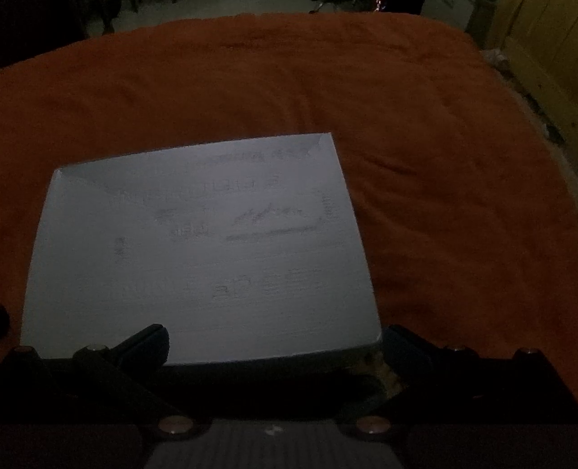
Input: the depth at the point at (551, 167)?
Output: 51 cm
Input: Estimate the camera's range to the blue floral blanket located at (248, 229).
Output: not found
Input: Distance of the orange blanket located at (434, 135) from the lens?
Output: 55 cm
